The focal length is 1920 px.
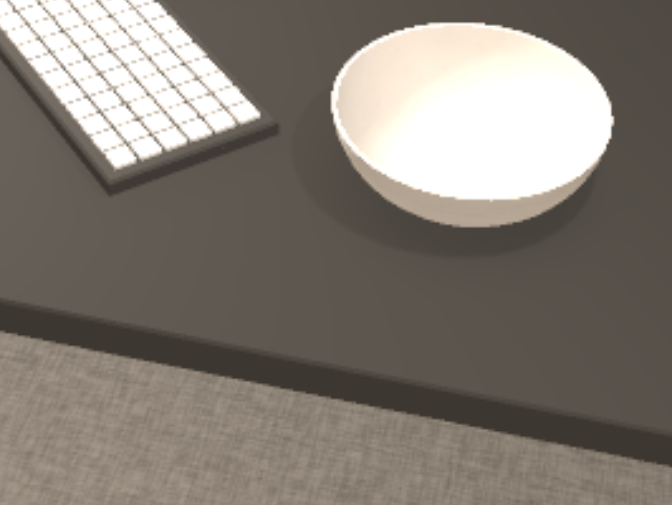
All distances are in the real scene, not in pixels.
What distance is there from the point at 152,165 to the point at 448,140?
20.5 centimetres

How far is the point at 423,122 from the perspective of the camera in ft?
4.345

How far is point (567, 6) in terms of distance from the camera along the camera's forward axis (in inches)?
56.95

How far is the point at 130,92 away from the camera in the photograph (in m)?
1.321

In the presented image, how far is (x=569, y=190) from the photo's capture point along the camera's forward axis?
1216 mm

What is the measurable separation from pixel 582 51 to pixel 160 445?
0.791m

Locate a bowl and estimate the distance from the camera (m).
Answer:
(471, 122), 1.329 m

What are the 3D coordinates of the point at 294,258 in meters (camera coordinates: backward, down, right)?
(-1.232, 0.004, -0.027)

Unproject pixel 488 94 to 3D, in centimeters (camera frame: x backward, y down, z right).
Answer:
(-133.1, -10.9, 10.6)

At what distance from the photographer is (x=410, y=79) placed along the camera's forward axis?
132.4cm

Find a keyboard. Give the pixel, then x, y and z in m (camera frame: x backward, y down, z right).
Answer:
[87,34], at (-1.367, -0.156, -0.178)

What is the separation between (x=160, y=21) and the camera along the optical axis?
138.2cm

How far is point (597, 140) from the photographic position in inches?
49.69

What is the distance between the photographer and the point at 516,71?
1325mm
